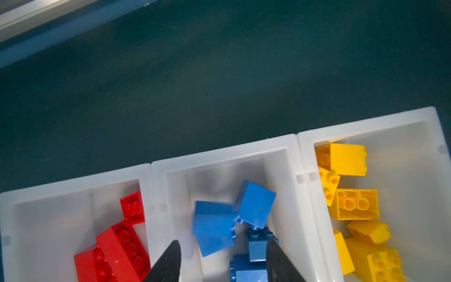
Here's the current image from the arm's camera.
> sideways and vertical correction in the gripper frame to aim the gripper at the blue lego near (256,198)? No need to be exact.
right by 3 centimeters and down by 3 centimeters
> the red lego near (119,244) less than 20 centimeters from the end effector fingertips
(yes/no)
yes
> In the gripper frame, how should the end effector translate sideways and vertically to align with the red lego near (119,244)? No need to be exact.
left by 11 centimeters and down by 7 centimeters
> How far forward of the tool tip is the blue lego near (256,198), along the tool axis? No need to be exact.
6 centimeters
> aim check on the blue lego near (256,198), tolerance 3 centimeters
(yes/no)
no
